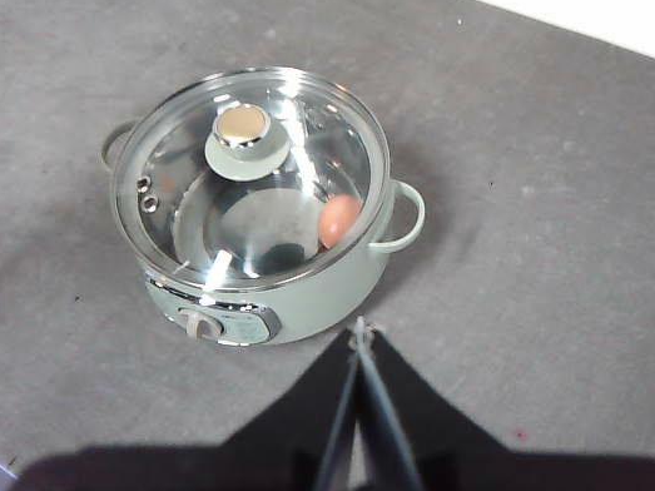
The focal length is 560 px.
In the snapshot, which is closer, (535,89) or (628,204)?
(628,204)

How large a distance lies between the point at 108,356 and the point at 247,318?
7.21 inches

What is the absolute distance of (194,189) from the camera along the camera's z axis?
1.876 ft

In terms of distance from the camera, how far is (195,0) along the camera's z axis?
819 mm

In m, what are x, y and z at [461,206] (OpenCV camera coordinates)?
(0.148, -0.044, 0.614)

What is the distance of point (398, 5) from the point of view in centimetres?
78.5

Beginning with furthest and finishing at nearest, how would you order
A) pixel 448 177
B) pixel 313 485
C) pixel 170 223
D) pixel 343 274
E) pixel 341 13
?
pixel 341 13, pixel 448 177, pixel 170 223, pixel 343 274, pixel 313 485

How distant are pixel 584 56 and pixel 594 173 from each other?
0.188 metres

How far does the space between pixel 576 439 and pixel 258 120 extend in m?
0.384

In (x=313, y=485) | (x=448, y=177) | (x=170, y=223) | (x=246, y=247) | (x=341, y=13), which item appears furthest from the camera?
(x=341, y=13)

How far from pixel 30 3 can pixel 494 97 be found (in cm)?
67.4

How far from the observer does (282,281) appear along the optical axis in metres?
0.439

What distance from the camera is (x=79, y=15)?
81.8cm

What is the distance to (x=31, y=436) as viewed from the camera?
1.749 ft

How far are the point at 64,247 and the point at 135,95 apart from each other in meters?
0.221

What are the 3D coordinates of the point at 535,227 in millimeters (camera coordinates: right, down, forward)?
(223, -19, 592)

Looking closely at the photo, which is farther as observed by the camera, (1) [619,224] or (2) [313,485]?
(1) [619,224]

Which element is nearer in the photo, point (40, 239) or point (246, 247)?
point (246, 247)

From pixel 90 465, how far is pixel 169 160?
1.649 feet

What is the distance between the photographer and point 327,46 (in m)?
0.753

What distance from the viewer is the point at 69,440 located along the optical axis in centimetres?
52.9

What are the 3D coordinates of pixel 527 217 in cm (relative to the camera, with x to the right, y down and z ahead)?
(21.7, -3.1, 59.9)

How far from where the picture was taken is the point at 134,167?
506 millimetres
